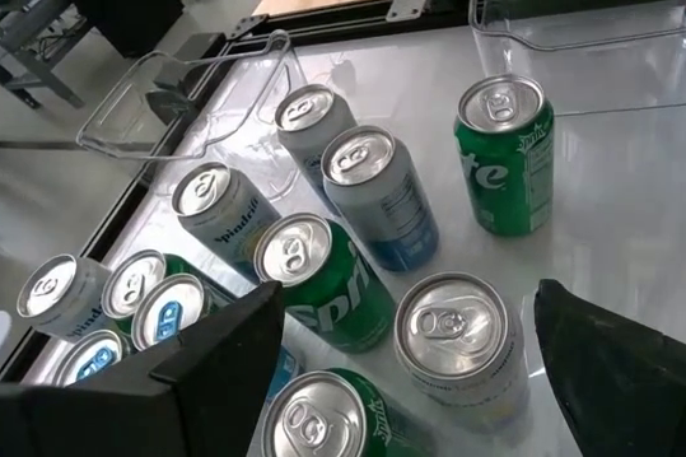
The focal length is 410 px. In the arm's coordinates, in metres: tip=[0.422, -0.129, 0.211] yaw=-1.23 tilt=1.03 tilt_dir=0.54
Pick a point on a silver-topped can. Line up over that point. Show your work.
Silver-topped can: at (453, 331)
Where the gripper would land: (473, 409)
Error right in the image ~ -0.002 m
Error up in the image ~ 0.031 m
Image right, in the arm's axes = (cos(yaw), sin(yaw)) = (cos(-1.23), sin(-1.23)) = (0.334, -0.942)
Image up, in the arm's axes = (-sin(yaw), cos(yaw)) = (0.942, 0.334)
Move = error right * image right + error up * image up = -0.002 * (0.334, -0.942) + 0.031 * (0.942, 0.334) = (0.029, 0.012) m
New position = tip + move = (0.422, -0.129) + (0.029, 0.012) = (0.451, -0.117) m
Length of the move = sqrt(0.029**2 + 0.012**2) = 0.031 m
Lined up to begin with (within 0.02 m)? 0.031 >= 0.02, so no
